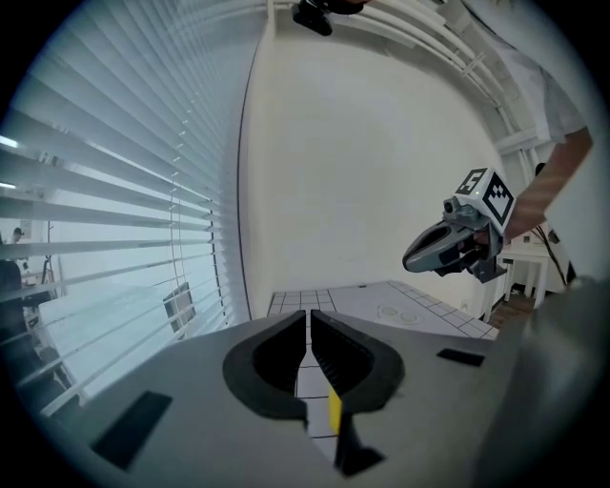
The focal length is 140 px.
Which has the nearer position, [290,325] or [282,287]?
[290,325]

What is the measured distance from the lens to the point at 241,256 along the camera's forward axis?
0.983ft

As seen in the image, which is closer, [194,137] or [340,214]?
[194,137]

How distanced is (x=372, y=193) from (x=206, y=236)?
25.63 inches

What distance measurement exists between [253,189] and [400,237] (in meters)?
0.668

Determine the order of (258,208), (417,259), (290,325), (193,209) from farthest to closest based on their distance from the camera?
(258,208) → (193,209) → (417,259) → (290,325)

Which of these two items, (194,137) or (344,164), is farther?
(344,164)

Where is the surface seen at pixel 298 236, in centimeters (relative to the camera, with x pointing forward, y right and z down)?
(60.8, -3.5, -2.5)

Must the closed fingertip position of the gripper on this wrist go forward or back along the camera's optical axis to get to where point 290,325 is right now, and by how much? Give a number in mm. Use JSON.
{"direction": "back", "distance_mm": 27}

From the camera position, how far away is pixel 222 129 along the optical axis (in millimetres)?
255

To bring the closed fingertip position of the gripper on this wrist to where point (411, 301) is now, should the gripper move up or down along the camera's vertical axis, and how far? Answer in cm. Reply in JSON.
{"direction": "down", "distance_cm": 15.9}

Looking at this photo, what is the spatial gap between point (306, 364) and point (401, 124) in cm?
113.4

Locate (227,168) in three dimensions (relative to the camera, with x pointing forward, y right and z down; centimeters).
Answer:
(28.1, -18.1, -17.0)

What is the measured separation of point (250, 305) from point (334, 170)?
0.608 m

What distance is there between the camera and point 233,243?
0.294 meters

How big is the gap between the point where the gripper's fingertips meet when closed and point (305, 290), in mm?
538

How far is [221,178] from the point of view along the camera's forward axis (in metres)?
0.280

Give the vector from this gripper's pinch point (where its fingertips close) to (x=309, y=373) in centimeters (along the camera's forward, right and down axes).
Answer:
(10.9, -0.4, 19.6)

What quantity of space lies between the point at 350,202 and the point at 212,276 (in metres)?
0.576

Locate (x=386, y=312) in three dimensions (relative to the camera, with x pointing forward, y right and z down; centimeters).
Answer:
(40.1, 25.5, 22.3)

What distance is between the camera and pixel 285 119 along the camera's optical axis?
57.1cm

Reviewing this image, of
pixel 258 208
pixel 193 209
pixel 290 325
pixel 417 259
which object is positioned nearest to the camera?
pixel 290 325

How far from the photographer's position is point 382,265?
0.631 m

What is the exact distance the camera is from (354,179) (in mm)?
602

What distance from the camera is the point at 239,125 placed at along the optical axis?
288 mm

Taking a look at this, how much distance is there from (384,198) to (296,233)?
0.439 m

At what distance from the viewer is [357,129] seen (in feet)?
1.933
